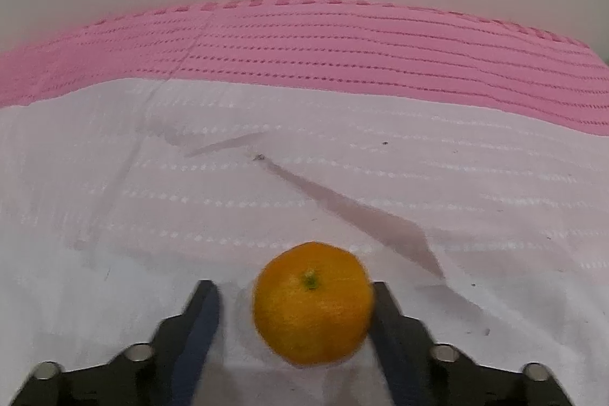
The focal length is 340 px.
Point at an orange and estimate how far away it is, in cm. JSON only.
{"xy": [315, 293], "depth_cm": 9.6}
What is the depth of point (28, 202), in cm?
15.4
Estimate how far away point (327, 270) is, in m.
0.101
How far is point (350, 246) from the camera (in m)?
0.135
